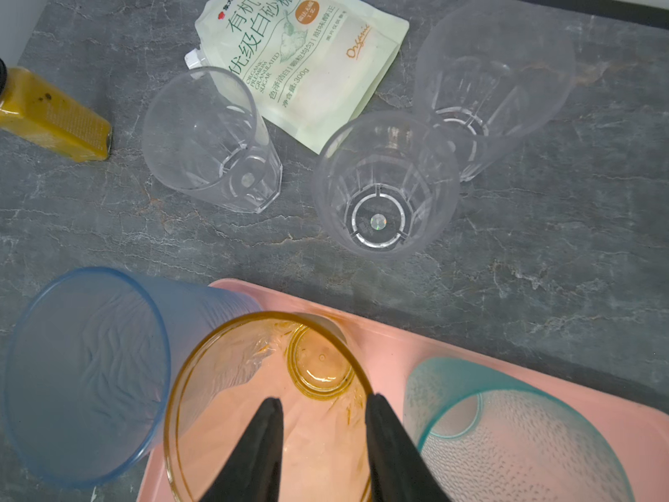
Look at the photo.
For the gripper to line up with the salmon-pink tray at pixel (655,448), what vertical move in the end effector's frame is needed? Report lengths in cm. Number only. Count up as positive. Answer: -11.3
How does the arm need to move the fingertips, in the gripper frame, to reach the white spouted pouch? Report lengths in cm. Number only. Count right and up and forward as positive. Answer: -0.7, +12.3, +26.0
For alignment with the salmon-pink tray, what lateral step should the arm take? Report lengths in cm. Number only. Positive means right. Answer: +23.1
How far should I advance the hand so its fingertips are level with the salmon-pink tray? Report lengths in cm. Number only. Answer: 5.1
